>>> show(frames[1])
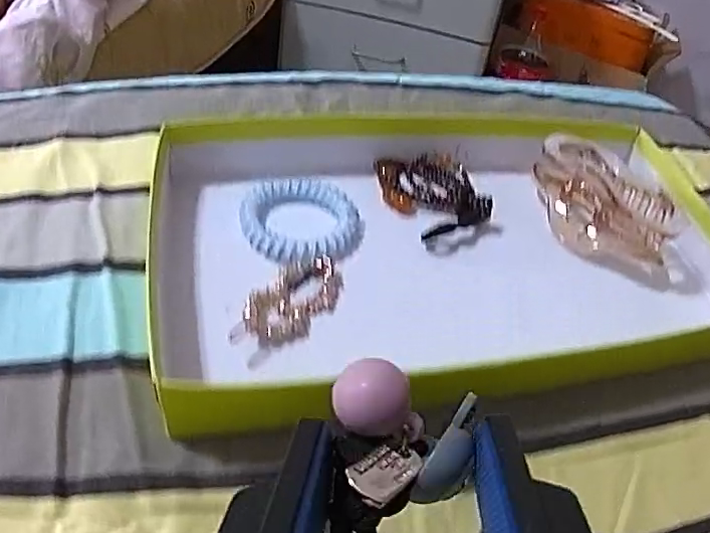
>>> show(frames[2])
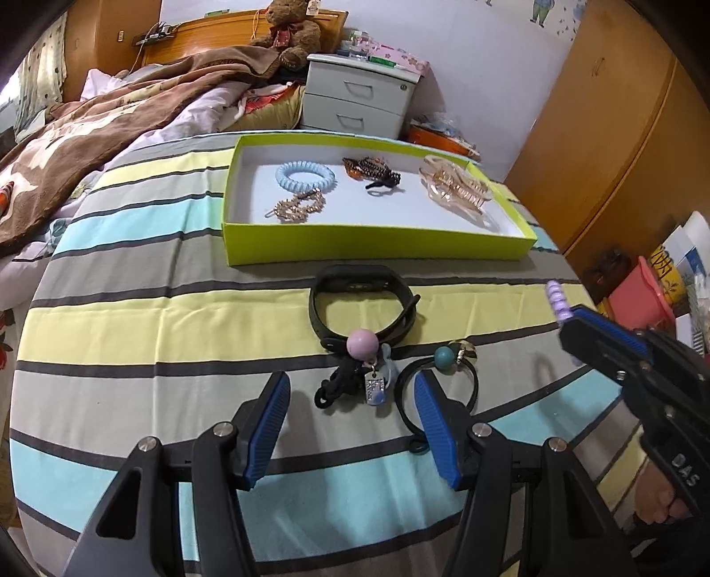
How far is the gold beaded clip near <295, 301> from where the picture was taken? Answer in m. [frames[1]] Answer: 0.249
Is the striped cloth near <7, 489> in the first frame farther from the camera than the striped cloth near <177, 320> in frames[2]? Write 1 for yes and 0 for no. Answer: 1
